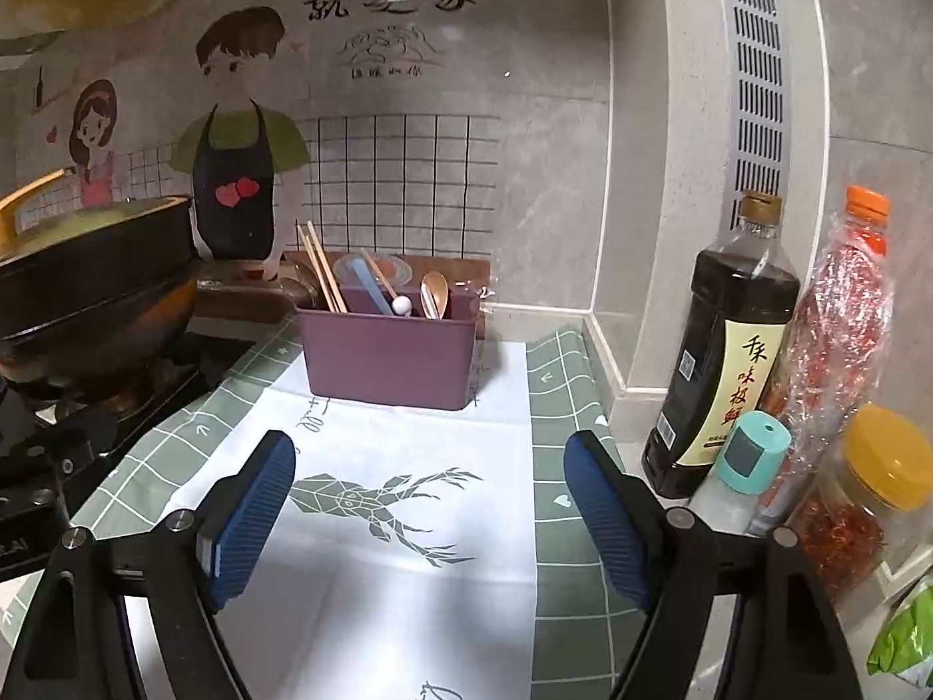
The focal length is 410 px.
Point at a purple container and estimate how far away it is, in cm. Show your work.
Location: (363, 354)
Endpoints: (301, 336), (473, 350)
Apparent size = √((473 − 301)² + (350 − 336)²) = 173 px
Physical size ≈ 17.9 cm
Depth = focal length × physical size ÷ apparent size = 410 × 17.9 ÷ 173 = 42.4 cm
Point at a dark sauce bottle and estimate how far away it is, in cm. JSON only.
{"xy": [744, 285], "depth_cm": 21.7}
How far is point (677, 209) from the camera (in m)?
0.29
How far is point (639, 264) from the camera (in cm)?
35.9
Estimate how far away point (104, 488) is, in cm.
25.4
